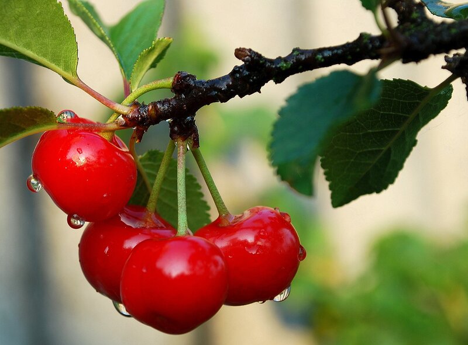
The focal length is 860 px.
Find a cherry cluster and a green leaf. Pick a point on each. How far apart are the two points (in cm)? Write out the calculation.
Cherry cluster: pixel (154, 244), depth ≈ 16.5 cm
Green leaf: pixel (379, 140), depth ≈ 18.6 cm
Gap in the image plane ≈ 5.1 cm
Depth gap = 18.6 - 16.5 = 2.1 cm
Distance = √(gap in the image plane² + depth gap²) = √(5.1² + 2.1²) = 5.5 cm
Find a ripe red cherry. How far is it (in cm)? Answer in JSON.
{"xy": [83, 173], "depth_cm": 16.7}
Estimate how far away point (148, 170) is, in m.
0.20
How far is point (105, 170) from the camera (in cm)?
16.8
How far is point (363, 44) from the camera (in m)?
0.16
